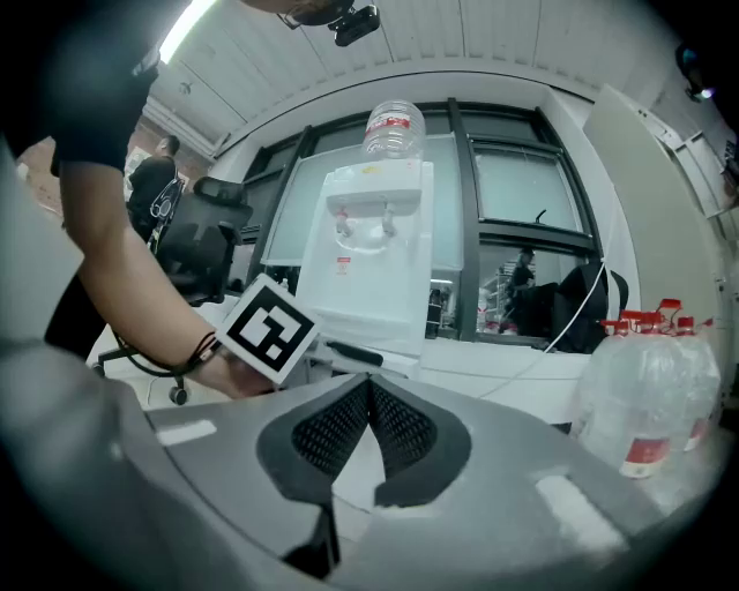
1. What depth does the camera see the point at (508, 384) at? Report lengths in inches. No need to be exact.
20 in.
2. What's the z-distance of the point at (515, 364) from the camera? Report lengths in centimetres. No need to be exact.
52 cm.
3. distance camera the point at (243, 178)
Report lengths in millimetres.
1762 mm.
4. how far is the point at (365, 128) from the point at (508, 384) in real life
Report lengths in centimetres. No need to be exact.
235 cm.
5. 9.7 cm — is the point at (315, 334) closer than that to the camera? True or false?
False.
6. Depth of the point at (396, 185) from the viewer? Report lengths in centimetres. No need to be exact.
36 cm.
